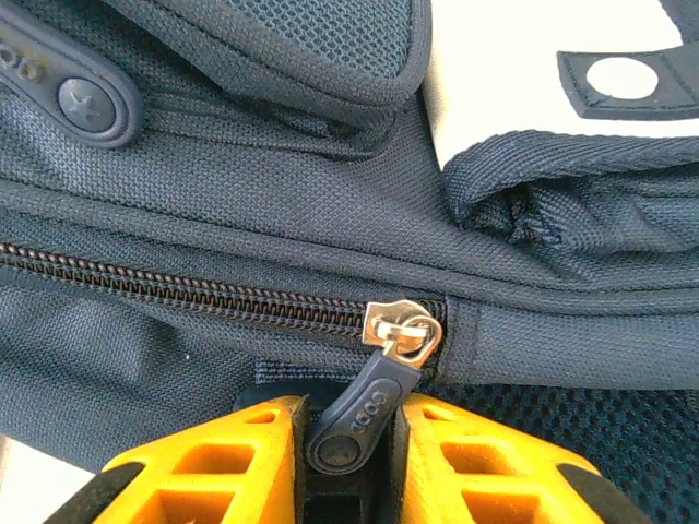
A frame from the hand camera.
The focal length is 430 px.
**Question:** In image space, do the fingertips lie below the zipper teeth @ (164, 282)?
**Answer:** yes

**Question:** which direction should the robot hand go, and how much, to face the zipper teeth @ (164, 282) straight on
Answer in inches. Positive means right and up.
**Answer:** (-1.4, +1.3)

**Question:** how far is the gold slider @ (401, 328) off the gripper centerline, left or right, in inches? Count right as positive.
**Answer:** +0.4

